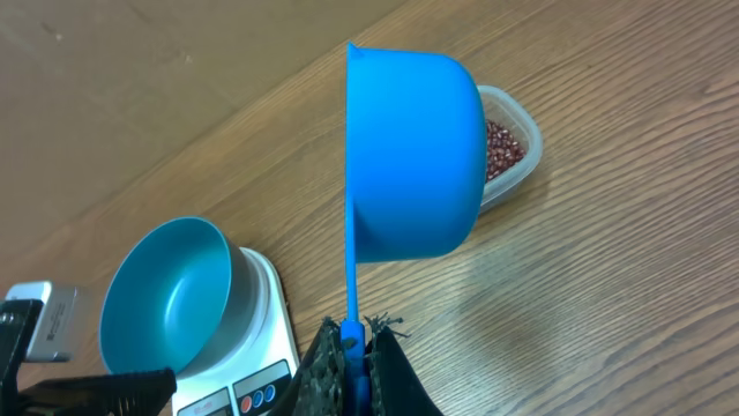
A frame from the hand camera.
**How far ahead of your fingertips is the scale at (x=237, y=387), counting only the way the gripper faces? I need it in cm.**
20.0

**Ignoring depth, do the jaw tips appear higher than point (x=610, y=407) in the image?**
yes

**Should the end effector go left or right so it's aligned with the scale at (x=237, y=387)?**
left

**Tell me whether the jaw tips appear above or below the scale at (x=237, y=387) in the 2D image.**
above

